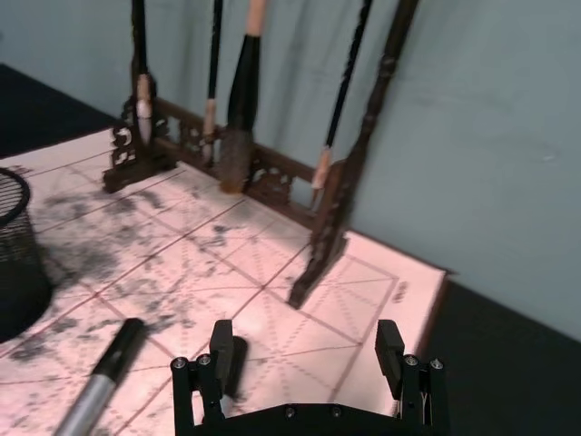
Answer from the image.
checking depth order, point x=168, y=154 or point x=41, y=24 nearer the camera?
point x=168, y=154
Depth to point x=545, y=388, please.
~0.296 meters
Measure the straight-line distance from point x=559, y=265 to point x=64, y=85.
~0.751 meters
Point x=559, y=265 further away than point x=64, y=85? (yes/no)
no
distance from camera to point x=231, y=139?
~0.311 meters
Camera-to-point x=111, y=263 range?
~0.324 meters
